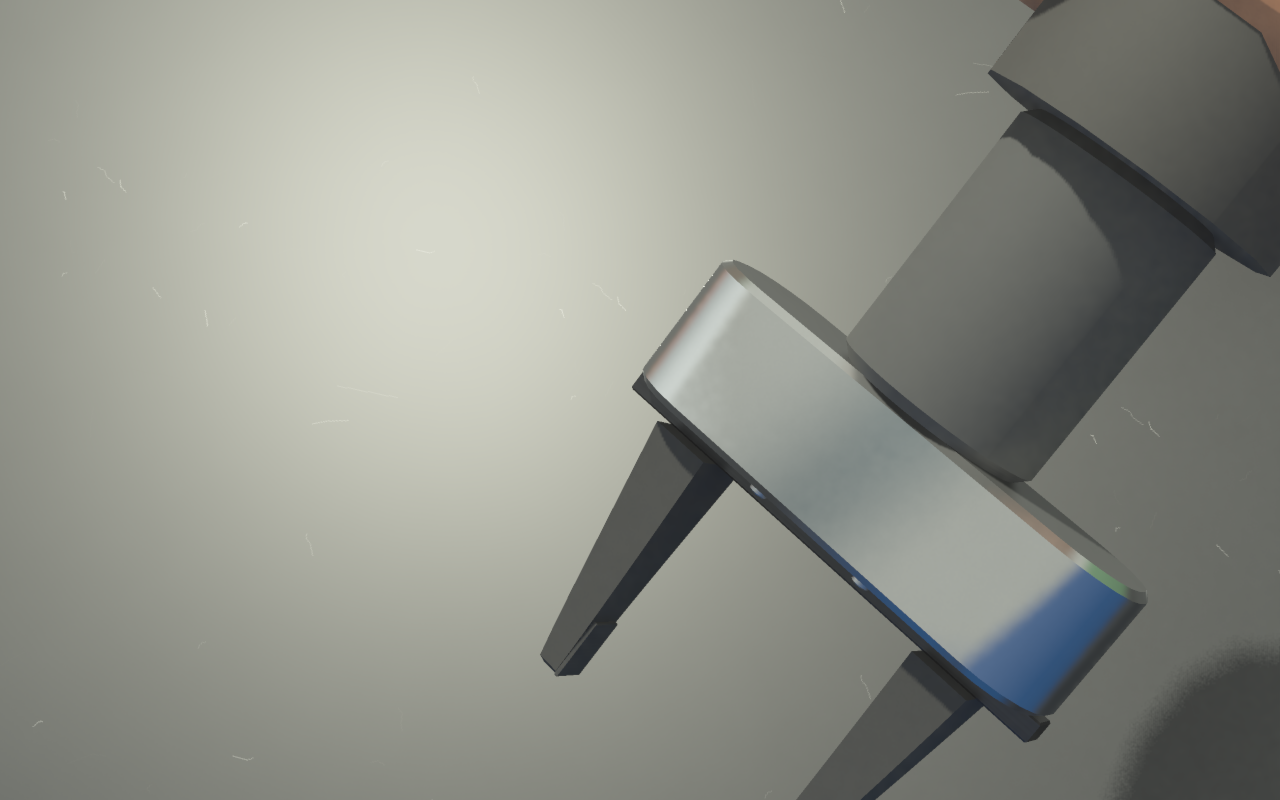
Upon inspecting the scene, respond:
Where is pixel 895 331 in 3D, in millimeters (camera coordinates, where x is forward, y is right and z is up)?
(400, 59, 16)

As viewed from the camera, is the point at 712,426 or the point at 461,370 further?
the point at 461,370

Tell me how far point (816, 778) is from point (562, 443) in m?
0.253

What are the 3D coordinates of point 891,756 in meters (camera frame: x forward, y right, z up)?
(0.405, 0.059, -0.084)

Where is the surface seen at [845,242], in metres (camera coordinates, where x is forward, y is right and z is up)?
(0.681, 0.081, 0.062)

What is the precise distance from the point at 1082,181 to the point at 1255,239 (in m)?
0.039

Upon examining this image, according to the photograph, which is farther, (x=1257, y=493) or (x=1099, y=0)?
(x=1257, y=493)

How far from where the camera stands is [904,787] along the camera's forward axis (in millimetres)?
594

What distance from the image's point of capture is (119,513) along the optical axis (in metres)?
0.635

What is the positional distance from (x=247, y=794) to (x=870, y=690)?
0.218 m

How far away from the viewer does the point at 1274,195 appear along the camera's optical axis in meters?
0.372

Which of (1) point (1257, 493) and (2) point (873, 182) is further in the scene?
(2) point (873, 182)

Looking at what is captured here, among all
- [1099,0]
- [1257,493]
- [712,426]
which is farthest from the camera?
[1257,493]

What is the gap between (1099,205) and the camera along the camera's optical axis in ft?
1.249

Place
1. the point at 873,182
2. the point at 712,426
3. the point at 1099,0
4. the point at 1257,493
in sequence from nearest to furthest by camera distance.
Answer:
1. the point at 1099,0
2. the point at 712,426
3. the point at 1257,493
4. the point at 873,182

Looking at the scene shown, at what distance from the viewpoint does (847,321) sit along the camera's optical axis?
0.667 m

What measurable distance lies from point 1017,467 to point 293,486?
1.057ft

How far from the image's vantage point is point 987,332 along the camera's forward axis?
1.274 feet

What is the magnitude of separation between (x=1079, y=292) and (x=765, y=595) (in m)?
0.261

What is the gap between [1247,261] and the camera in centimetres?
39.9

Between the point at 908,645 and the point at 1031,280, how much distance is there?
256 millimetres

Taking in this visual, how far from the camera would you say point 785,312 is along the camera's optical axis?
417 millimetres

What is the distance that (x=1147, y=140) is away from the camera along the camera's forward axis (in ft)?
1.200
